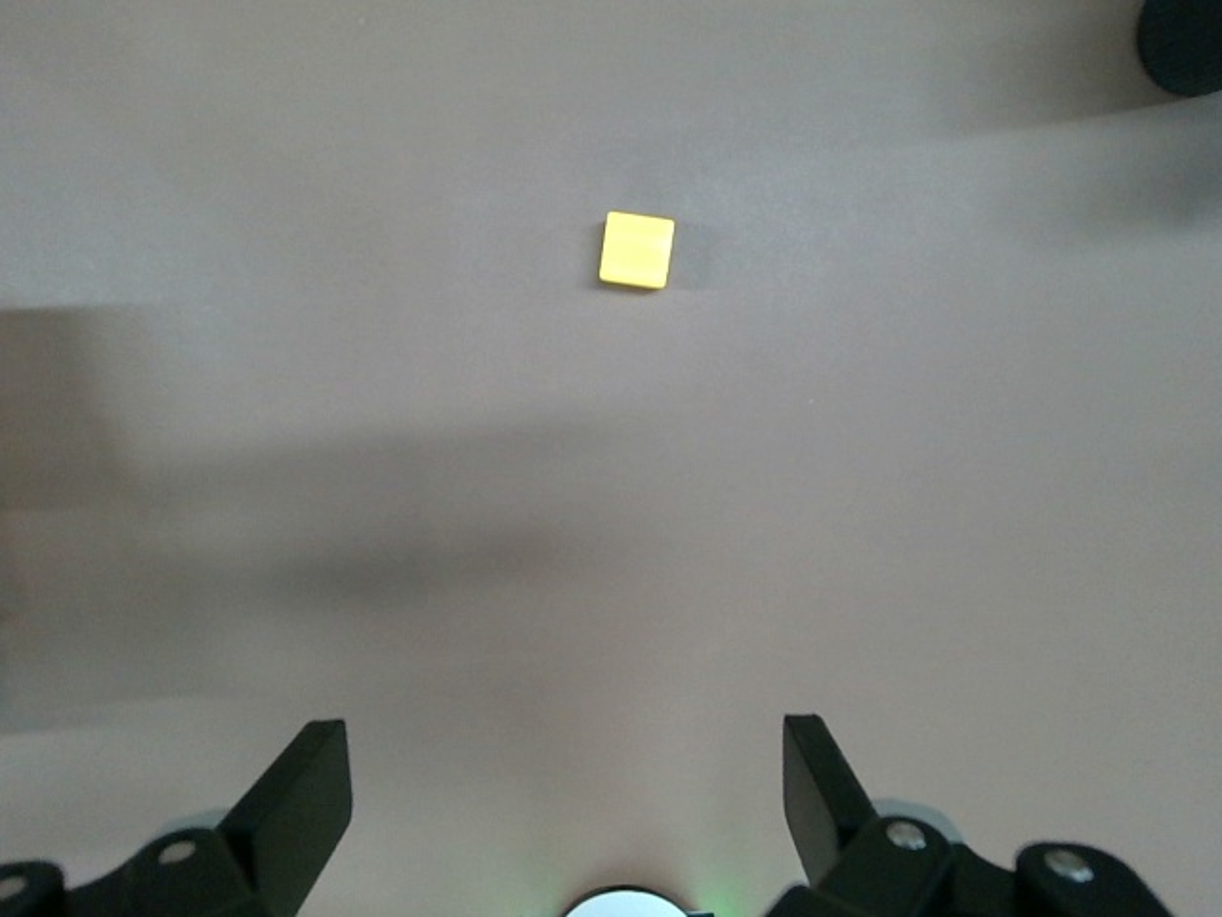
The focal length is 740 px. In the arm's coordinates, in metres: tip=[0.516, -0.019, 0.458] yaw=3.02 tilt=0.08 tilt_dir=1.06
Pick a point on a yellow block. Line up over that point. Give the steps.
Yellow block: at (638, 239)
Where the gripper would land: (613, 430)
Gap right in the picture ≈ 0.022 m
Gap up in the picture ≈ 0.147 m
Picture right, in the arm's axes = (cos(yaw), sin(yaw)) = (cos(3.02), sin(3.02)) = (-0.993, 0.121)
Picture up, in the arm's axes = (-sin(yaw), cos(yaw)) = (-0.121, -0.993)
Move = gap right × picture right + gap up × picture up = 0.022 × (-0.993, 0.121) + 0.147 × (-0.121, -0.993) = (-0.040, -0.143) m
New position = tip + move = (0.516, -0.019) + (-0.040, -0.143) = (0.476, -0.162) m
Length of the move = √((-0.040)² + (-0.143)²) = 0.148 m
Lined up before moving (within 0.02 m)? 0.148 ≥ 0.02, so no
